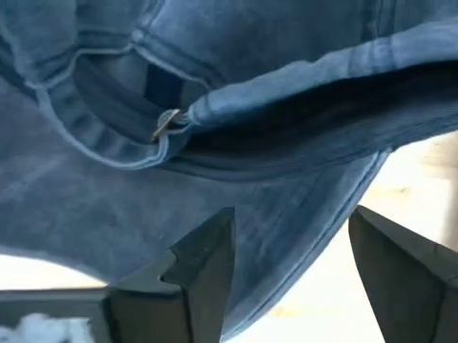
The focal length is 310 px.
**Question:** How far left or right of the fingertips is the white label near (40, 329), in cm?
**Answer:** 3.8 left

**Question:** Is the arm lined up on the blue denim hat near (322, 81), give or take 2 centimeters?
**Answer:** no

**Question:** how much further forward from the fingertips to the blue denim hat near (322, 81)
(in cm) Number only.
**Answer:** 0.8

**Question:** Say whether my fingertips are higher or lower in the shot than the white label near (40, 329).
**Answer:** higher

